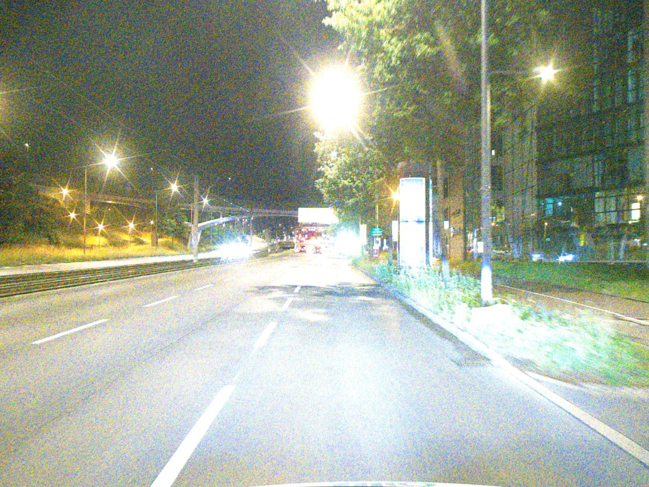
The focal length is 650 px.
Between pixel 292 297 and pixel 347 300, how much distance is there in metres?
1.66

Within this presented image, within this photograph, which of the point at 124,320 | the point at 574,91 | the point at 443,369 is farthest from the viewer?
the point at 574,91

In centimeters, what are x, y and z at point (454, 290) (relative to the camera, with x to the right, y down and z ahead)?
(338, 116, 1693)

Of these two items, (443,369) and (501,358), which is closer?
(443,369)

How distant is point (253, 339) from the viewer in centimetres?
1039

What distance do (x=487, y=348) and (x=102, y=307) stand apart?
9.11m

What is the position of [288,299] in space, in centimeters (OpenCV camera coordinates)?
(-99, 149, 1826)

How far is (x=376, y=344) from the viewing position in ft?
33.4

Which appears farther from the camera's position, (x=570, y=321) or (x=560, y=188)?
(x=560, y=188)

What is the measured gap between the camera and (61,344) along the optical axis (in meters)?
9.64

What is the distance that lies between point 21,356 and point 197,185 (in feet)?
159

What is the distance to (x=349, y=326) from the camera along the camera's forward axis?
12399 mm

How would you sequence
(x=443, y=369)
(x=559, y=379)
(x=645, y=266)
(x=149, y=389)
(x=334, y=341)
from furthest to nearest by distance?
1. (x=645, y=266)
2. (x=334, y=341)
3. (x=443, y=369)
4. (x=559, y=379)
5. (x=149, y=389)

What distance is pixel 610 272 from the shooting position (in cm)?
2395

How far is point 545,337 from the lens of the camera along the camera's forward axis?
8.91 metres

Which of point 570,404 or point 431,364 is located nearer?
point 570,404

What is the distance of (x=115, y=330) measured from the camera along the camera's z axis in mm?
11147

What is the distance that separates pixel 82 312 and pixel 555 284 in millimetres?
16184

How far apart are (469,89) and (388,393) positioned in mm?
15981

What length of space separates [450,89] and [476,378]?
1293 centimetres

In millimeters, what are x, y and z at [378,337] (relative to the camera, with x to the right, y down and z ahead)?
(901, 1491, 10884)

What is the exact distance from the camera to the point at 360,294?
20.6 m

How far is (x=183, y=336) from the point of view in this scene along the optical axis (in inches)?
421
